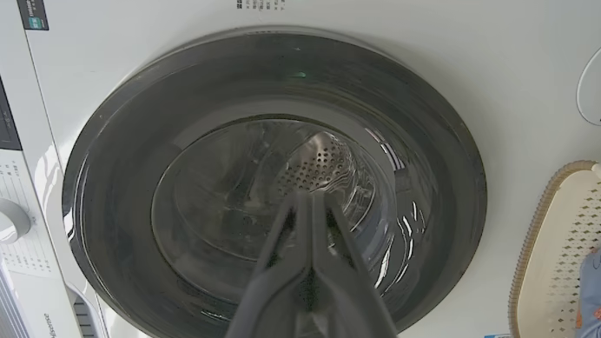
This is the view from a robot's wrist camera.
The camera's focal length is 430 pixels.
camera to the spot at pixel (23, 177) distance pls
(1) 26.3 cm (2) 47.2 cm
2
The spot at pixel (93, 169) or the spot at pixel (590, 243): which one is nearer the camera?
(1) the spot at pixel (590, 243) (2) the spot at pixel (93, 169)
2
What's the z-distance of the spot at pixel (97, 251) from the camera?
(1) 70.0 cm (2) 48.9 cm
2
Is the spot at pixel (369, 45) less than 24 cm from the camera?
(1) Yes (2) No
2
From the viewpoint of this shot, is the spot at pixel (425, 175) under 20 cm away?
(1) No (2) Yes
1
How far from the camera would you say the spot at pixel (428, 208) is?
(1) 154.6 cm (2) 85.2 cm (3) 25.9 cm (4) 46.9 cm
4
So how far is the spot at pixel (369, 45) from the spot at pixel (93, 169)?
(1) 62.3 cm (2) 29.8 cm (3) 14.2 cm
2
The spot at pixel (97, 251) and the spot at pixel (428, 208): distance?
(1) 37.3 cm (2) 17.5 cm (3) 25.6 cm
1
